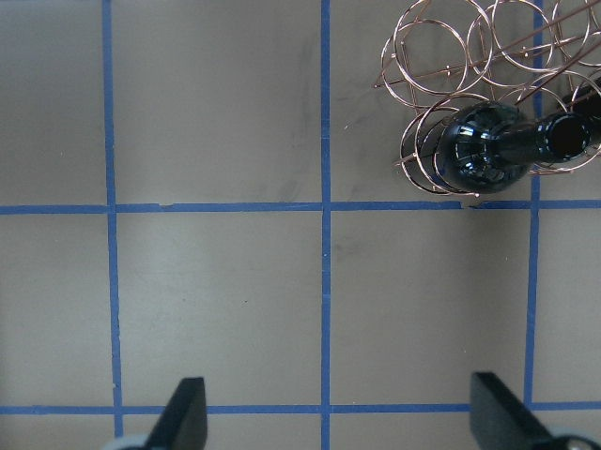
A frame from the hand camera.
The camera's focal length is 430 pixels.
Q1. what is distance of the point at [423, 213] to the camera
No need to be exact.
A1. 19 in.

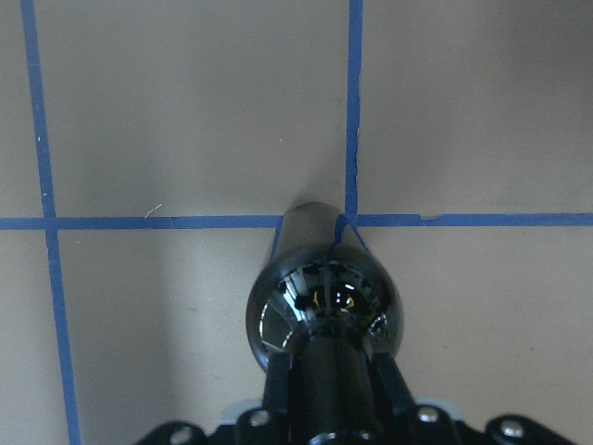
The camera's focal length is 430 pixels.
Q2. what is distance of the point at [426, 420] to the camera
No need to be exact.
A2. 4 in.

